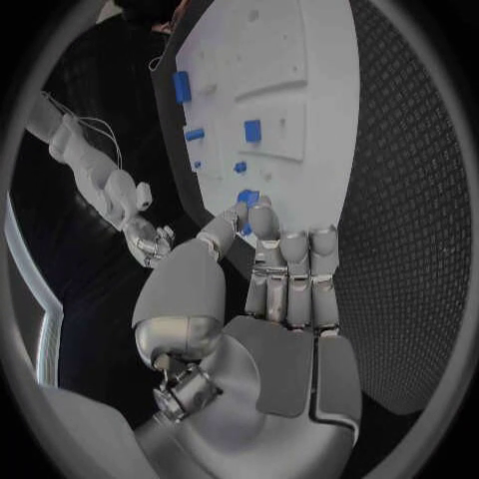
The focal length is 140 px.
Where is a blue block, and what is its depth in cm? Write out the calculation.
Position in the image: (253, 127)
Opposite edges: (252, 120), (252, 142)
Apparent size = 142 - 120 = 22 px
True size: about 2.1 cm
Distance from the camera = focal length * true size / apparent size = 140 * 2.1 / 22 = 13.4 cm
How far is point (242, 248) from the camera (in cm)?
34.2
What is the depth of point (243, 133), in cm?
16.9
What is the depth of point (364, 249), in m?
0.12
